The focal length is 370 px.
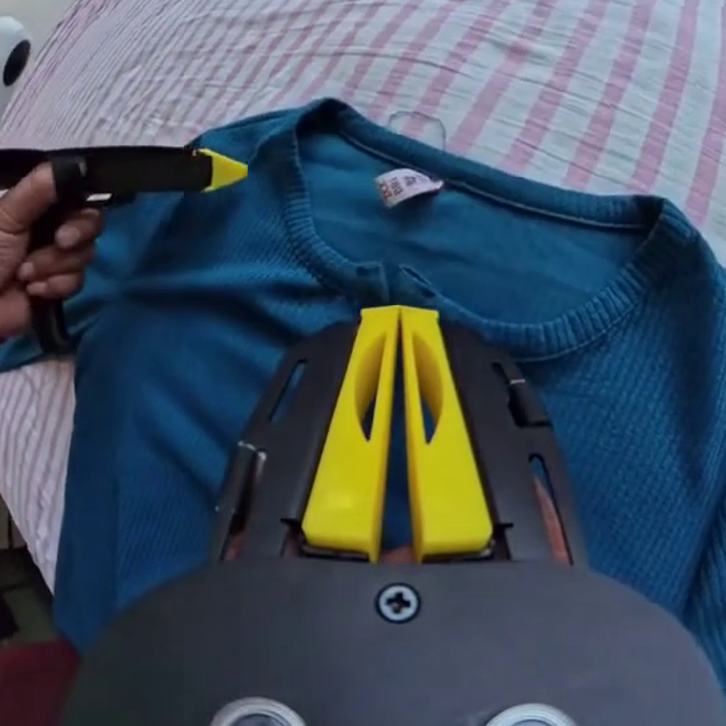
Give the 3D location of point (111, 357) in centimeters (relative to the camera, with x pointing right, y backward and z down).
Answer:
(-19.4, -25.4, 0.1)

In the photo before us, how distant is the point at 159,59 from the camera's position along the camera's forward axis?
335 millimetres

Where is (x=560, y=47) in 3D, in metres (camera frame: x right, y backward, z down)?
(0.119, -0.154, -0.192)

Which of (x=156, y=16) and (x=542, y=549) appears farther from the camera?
(x=156, y=16)

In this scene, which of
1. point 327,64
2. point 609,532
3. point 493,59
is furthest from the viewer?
point 327,64

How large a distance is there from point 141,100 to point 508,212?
44.9 cm

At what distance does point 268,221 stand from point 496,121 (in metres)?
0.148

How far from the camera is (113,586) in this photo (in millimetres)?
240

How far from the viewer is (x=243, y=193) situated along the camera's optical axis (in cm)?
22.7

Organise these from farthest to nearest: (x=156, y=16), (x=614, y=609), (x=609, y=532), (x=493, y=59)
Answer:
(x=156, y=16) → (x=493, y=59) → (x=609, y=532) → (x=614, y=609)

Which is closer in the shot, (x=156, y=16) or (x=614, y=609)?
(x=614, y=609)

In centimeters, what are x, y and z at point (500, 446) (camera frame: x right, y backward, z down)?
(2.8, -7.4, 1.8)

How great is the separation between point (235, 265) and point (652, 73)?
0.287 m

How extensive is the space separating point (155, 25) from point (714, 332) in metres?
0.725

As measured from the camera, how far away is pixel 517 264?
16.2 cm

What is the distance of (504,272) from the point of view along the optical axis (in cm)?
16.4

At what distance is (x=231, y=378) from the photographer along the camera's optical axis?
0.702 feet

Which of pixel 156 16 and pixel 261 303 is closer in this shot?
pixel 261 303

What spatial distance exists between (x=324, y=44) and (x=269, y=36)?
8.4 centimetres

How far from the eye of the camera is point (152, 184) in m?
0.192

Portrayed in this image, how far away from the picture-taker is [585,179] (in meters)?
0.152

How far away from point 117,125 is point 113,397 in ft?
1.133

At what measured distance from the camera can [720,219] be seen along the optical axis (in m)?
0.123
